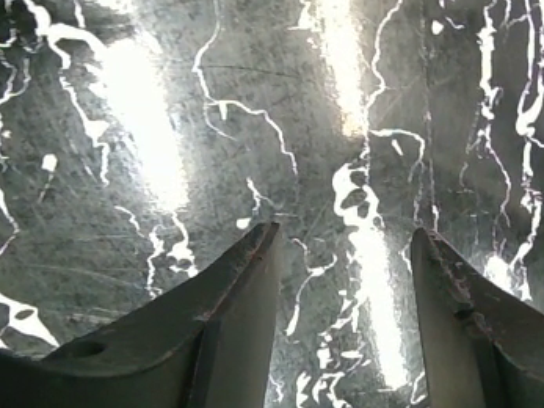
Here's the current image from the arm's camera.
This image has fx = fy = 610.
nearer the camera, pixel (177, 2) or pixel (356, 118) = pixel (177, 2)
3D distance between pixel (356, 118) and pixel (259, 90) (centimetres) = 6
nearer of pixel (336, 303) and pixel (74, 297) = pixel (74, 297)
